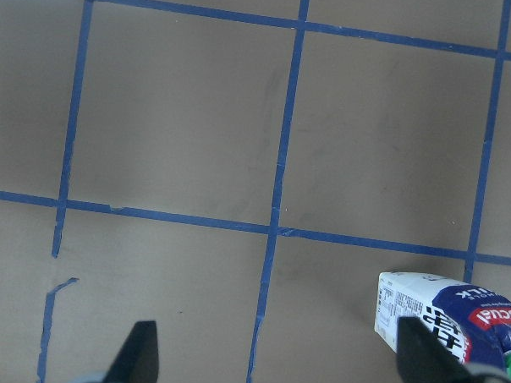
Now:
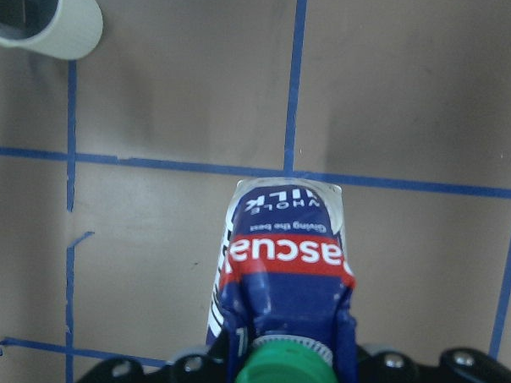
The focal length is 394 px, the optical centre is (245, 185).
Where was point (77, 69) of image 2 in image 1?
[78, 119]
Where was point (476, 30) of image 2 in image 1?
[434, 118]
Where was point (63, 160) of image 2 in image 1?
[52, 205]
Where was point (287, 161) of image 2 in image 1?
[273, 218]
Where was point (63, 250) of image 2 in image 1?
[43, 296]
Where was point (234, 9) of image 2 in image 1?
[233, 81]
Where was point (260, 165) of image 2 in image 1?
[249, 220]
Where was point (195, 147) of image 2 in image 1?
[187, 201]
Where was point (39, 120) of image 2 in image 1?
[31, 165]
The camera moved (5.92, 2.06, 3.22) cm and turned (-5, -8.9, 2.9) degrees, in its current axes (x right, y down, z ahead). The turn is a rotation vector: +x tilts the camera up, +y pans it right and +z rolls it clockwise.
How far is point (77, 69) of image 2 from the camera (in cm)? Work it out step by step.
In image 1: (78, 119)
Lens distortion: small
With the camera's turn undone = (78, 119) rotated by (5, 8.9, -2.9) degrees = (140, 94)
Parallax in x = 140 - 77 = 63 px
Pixels from centre = 140 - 245 = -105 px
Depth = (focal length * move right - pixels from centre * move ahead) / parallax = (394 * 5.92 - (-105) * 3.22) / 63 = (2332.48 - (-338.1)) / 63 = 2670.58 / 63 = 42.4 cm
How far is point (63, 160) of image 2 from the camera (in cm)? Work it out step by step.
In image 1: (52, 205)
Lens distortion: small
With the camera's turn undone = (52, 205) rotated by (5, 8.9, -2.9) degrees = (124, 178)
Parallax in x = 124 - 63 = 61 px
Pixels from centre = 124 - 245 = -121 px
Depth = (focal length * move right - pixels from centre * move ahead) / parallax = (394 * 5.92 - (-121) * 3.22) / 61 = (2332.48 - (-389.62)) / 61 = 2722.1 / 61 = 44.6 cm
